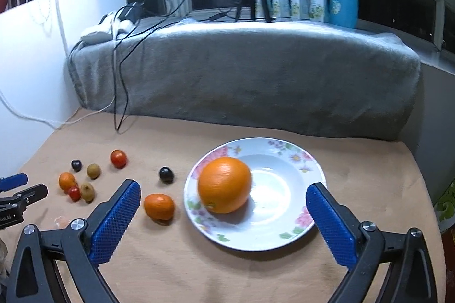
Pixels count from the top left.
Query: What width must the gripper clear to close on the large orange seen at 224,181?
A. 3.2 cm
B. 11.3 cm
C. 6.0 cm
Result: C.
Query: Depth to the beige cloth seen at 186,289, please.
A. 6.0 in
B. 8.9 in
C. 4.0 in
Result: A.
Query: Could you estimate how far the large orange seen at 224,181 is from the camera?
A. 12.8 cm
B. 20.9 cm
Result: B.
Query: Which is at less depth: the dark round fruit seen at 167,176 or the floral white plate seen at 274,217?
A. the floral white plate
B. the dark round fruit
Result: A.
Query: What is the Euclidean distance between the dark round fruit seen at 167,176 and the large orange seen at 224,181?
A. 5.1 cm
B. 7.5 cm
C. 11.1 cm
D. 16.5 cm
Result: C.
